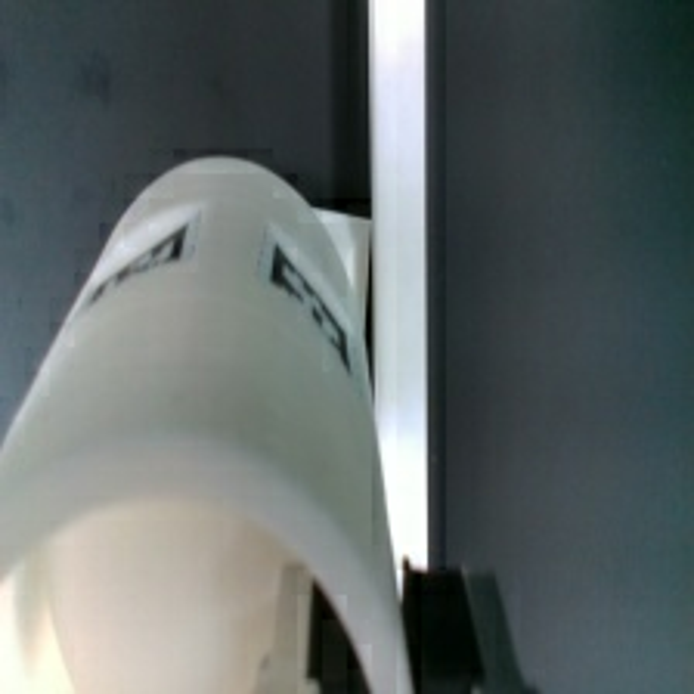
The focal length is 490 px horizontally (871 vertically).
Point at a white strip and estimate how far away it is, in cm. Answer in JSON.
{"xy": [398, 38], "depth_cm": 19.5}
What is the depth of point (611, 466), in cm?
24.4
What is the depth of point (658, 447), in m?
0.245
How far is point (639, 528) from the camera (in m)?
0.248
